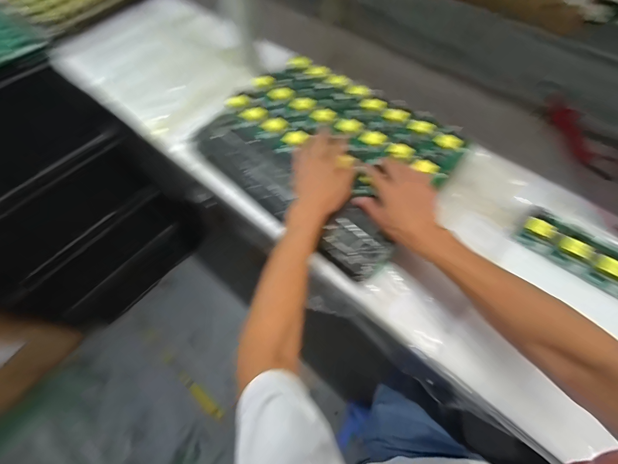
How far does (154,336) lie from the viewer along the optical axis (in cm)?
120.5

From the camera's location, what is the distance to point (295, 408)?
24.6 cm

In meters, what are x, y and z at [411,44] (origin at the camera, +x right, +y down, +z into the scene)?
(0.301, -0.551, 0.825)

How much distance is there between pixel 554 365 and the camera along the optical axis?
0.314 metres

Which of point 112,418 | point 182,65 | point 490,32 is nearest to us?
point 182,65

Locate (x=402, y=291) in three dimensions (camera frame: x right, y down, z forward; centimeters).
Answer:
(15.6, 9.9, 47.0)

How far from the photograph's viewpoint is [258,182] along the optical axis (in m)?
0.562

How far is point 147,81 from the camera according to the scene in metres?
0.704

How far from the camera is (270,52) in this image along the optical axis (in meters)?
0.770

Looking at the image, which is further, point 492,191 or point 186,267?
point 186,267

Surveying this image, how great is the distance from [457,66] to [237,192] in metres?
0.712

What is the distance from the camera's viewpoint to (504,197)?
0.570m

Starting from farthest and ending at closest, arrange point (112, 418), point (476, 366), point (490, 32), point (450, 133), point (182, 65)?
point (112, 418) → point (490, 32) → point (182, 65) → point (450, 133) → point (476, 366)

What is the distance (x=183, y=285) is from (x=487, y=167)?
1.246 metres

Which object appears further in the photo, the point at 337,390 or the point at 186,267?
the point at 186,267

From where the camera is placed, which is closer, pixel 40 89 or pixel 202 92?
pixel 40 89

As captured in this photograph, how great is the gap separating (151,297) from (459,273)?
1.247 metres

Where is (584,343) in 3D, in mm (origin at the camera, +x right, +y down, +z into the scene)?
(296, 120, 302)

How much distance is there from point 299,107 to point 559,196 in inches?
21.82

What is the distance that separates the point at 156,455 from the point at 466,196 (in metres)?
1.285

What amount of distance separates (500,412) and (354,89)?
2.071 ft

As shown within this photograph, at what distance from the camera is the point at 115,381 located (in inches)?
44.49

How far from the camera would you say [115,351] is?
1157 mm
